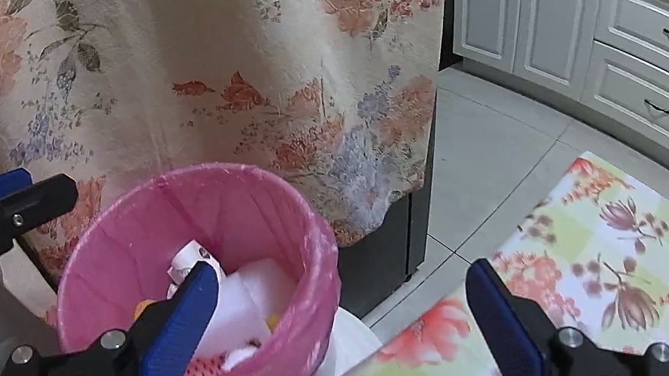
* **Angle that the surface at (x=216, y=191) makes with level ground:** 87 degrees
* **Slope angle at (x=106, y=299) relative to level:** 88 degrees
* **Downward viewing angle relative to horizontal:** 43 degrees
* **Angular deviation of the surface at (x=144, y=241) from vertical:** 5 degrees
